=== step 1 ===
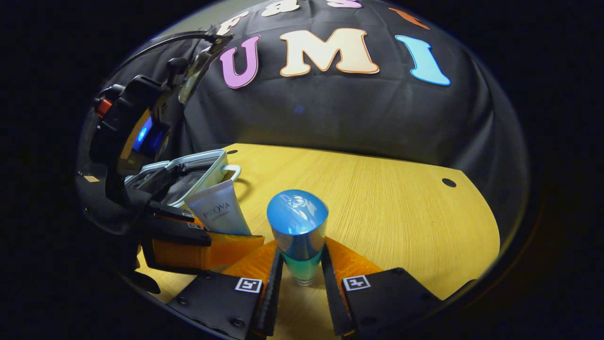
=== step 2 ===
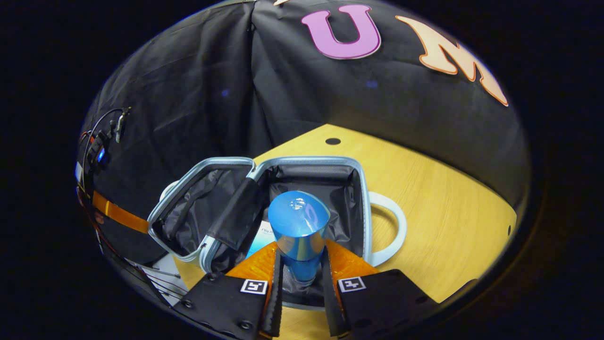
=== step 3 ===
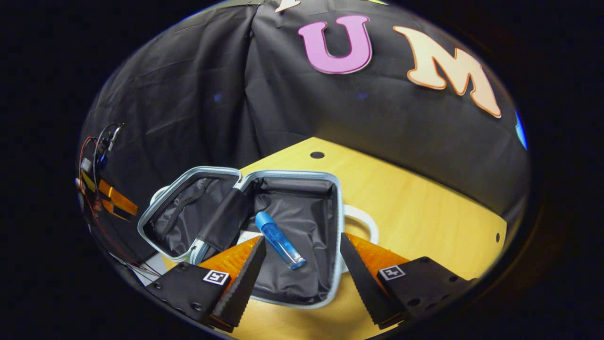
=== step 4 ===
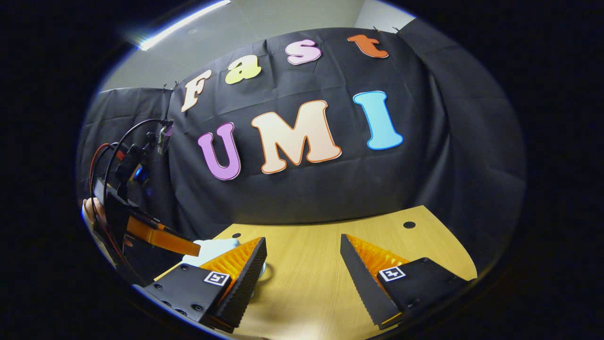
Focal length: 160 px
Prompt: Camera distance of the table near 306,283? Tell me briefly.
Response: 36.1 cm from the camera.

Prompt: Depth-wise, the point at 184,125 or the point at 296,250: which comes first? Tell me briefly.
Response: Closer: the point at 296,250

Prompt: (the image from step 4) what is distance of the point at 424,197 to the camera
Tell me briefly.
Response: Approximately 58.0 cm.

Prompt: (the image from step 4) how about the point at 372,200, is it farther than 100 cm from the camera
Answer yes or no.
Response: No.

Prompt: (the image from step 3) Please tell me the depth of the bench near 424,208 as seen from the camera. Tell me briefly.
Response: Approximately 31.2 cm.

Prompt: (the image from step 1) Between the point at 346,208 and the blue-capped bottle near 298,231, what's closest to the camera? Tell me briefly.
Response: The nearer one is the blue-capped bottle near 298,231.

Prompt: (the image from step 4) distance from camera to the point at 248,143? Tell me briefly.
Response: 68.3 cm from the camera.

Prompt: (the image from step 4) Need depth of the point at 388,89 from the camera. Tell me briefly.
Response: It's roughly 53.0 cm from the lens.

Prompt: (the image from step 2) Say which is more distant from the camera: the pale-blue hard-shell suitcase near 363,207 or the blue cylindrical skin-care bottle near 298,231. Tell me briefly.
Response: The pale-blue hard-shell suitcase is farther.

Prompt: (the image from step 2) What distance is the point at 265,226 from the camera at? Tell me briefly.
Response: The depth is 27.6 cm.

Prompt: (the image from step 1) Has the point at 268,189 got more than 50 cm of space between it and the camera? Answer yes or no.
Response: No.

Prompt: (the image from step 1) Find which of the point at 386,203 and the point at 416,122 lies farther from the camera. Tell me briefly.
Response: The point at 416,122 lies farther out.

